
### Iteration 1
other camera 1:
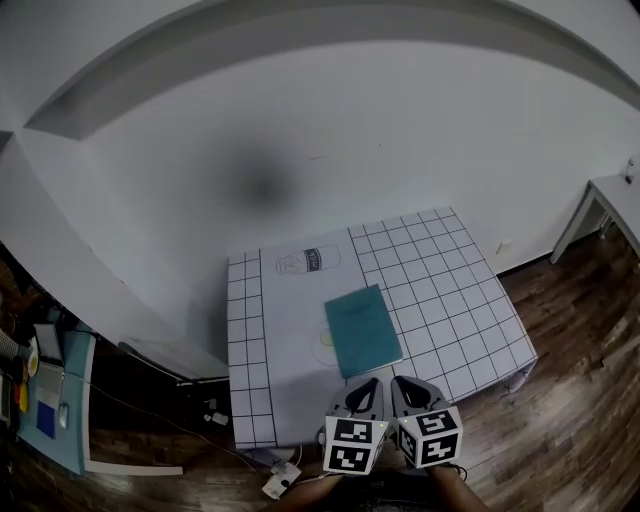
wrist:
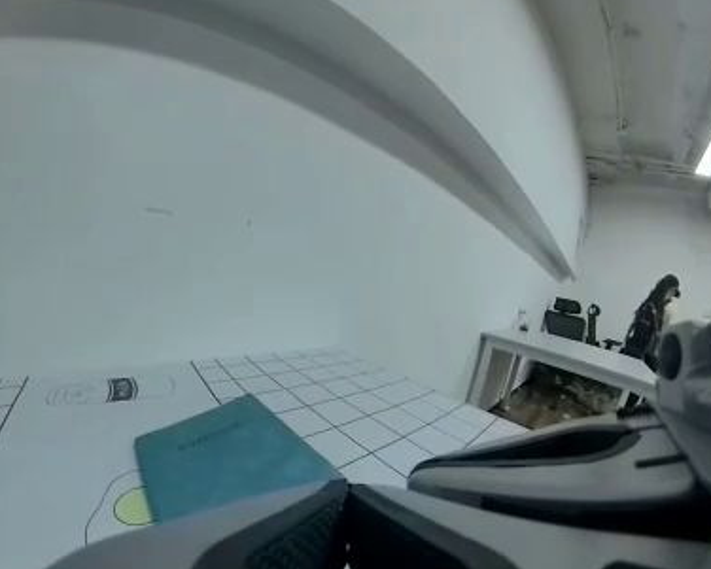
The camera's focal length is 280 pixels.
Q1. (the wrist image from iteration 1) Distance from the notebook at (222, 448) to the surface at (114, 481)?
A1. My estimate is 0.112 m.


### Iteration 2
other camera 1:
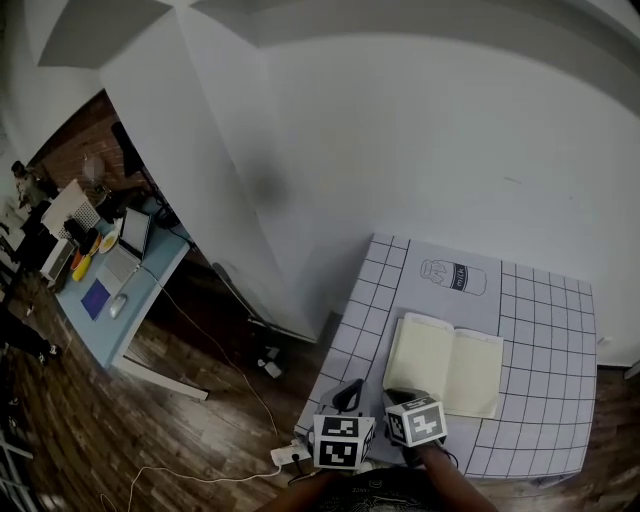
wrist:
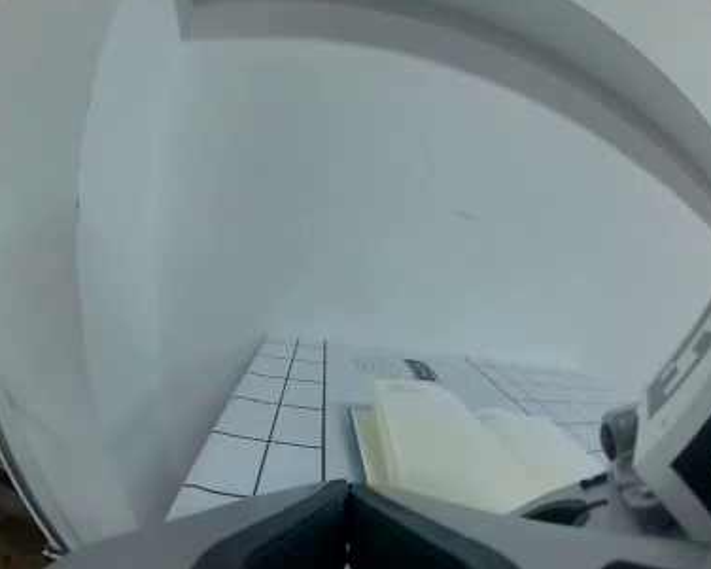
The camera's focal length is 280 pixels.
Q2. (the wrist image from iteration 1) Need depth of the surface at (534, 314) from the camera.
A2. That's 2.551 m.

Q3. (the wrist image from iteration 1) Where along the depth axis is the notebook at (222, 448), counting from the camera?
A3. Close to 0.230 m.

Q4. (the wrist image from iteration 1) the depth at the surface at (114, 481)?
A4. Roughly 0.174 m from the viewpoint.

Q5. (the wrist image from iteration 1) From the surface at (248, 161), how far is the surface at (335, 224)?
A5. Straight line: 0.260 m.

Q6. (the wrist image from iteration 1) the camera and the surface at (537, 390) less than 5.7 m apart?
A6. yes

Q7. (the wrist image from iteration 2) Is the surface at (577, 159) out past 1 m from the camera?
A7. no

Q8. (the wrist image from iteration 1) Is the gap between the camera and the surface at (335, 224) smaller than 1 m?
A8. yes

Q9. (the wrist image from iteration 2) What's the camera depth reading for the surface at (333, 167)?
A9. Somewhere near 0.507 m.

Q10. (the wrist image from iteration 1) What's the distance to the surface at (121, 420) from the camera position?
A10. Looks like 0.268 m.

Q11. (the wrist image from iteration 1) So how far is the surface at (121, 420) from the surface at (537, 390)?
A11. Close to 3.610 m.

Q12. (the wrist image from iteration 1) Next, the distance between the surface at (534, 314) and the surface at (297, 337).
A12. Approximately 2.659 m.

